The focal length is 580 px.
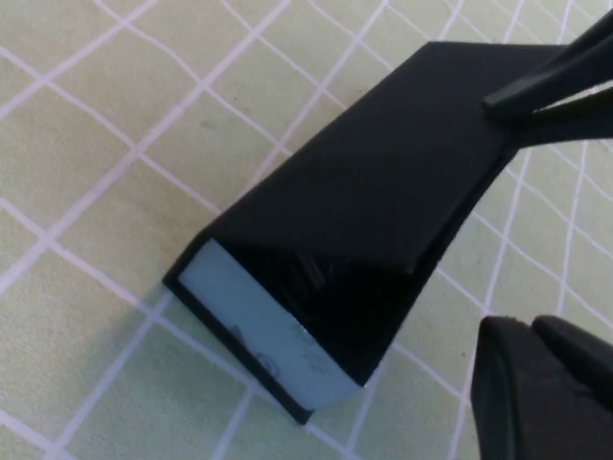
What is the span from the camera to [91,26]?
0.22 metres

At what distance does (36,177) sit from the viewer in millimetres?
184

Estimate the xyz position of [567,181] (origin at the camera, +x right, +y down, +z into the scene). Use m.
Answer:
(0.159, -0.034, 0.349)

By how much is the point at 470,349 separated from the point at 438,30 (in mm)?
199

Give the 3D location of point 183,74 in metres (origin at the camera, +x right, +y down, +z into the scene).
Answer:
(-0.048, -0.066, 0.234)

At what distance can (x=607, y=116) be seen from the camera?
0.494ft

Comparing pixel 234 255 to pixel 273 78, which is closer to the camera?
pixel 234 255

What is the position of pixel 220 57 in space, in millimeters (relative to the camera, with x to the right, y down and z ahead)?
(-35, -77, 249)

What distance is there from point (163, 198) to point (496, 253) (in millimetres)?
167

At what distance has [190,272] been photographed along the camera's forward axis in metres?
0.18

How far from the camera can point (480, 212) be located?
29.7 centimetres

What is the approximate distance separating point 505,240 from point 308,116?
0.395 feet

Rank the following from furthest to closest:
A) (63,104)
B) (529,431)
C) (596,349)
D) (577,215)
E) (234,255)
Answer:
1. (577,215)
2. (63,104)
3. (234,255)
4. (596,349)
5. (529,431)

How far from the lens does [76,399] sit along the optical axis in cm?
16.3

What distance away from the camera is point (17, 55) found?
7.94 inches

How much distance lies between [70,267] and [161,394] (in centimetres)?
4.7

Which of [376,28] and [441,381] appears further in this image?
[376,28]

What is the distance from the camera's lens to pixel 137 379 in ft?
0.57

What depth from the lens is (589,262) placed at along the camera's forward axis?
0.32 meters

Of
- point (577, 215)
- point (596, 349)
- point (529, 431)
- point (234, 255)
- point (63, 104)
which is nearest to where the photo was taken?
point (529, 431)

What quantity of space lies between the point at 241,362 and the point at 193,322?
21 millimetres

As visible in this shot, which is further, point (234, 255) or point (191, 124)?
point (191, 124)
